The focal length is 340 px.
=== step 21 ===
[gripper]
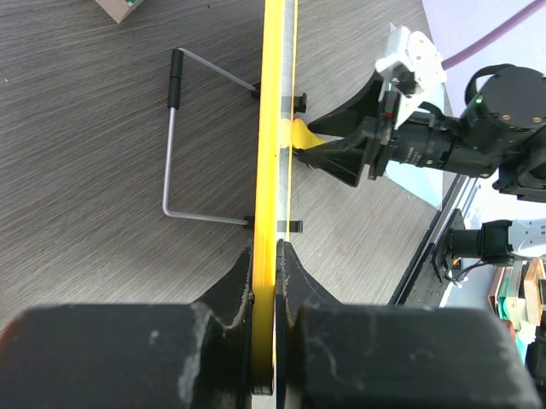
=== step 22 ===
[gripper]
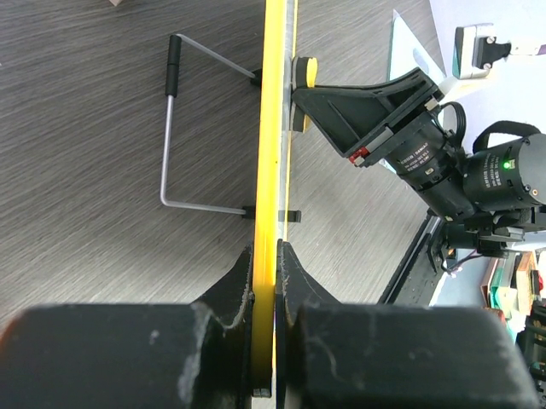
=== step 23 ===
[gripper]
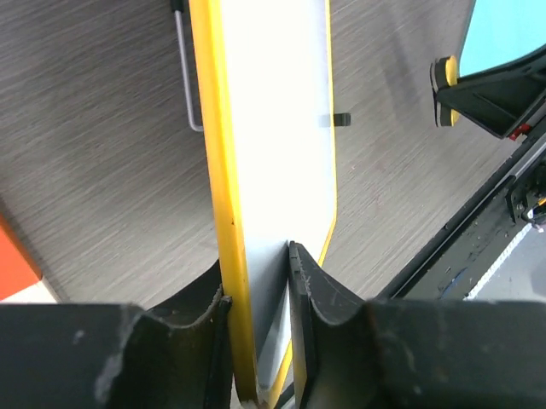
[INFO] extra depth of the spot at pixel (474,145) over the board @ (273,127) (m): 0.39
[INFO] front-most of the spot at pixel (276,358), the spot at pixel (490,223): spot at pixel (276,358)
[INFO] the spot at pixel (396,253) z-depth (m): 0.46
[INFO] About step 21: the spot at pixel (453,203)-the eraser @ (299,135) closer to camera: eraser @ (299,135)
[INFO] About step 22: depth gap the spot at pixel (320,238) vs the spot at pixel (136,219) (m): 0.17
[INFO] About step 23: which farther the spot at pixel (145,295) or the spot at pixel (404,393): spot at pixel (145,295)
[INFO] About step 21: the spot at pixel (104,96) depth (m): 0.27
